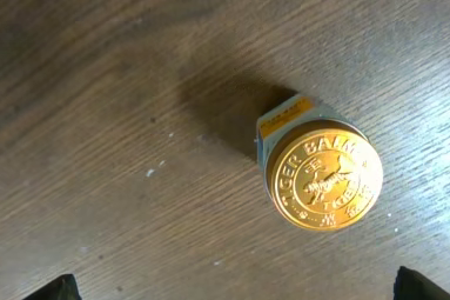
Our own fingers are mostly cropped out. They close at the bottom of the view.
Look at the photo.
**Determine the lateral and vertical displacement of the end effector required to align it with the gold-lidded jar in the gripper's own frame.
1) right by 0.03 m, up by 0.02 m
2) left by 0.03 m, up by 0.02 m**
1

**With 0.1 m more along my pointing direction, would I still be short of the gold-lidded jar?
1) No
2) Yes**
1

